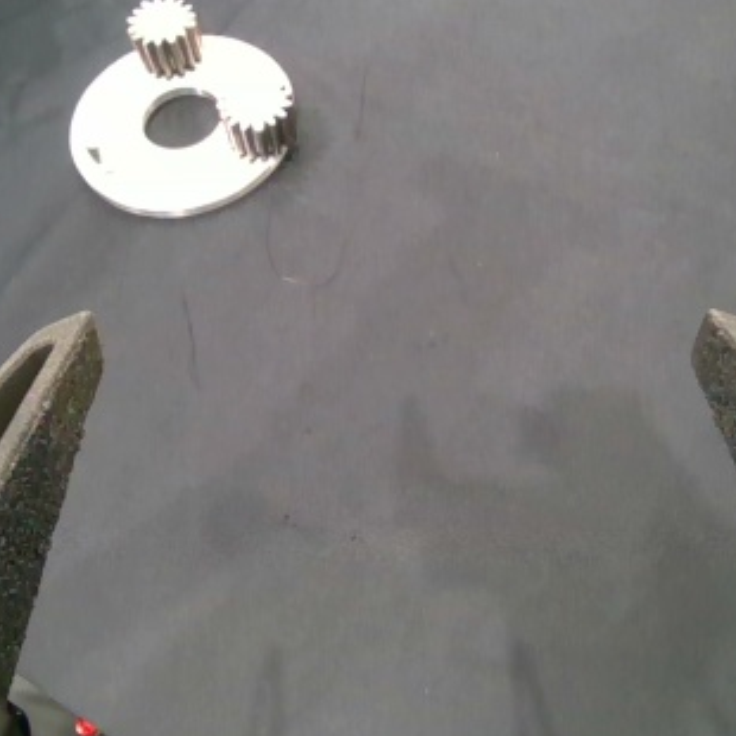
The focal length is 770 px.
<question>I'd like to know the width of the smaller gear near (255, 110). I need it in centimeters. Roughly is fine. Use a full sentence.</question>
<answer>The width of the smaller gear near (255, 110) is 4cm.</answer>
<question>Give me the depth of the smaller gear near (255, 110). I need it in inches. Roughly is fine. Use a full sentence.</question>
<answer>The depth of the smaller gear near (255, 110) is 17in.</answer>
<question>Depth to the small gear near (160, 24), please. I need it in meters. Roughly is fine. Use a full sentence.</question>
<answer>From the viewpoint of this photo, the small gear near (160, 24) is 0.46m away.</answer>
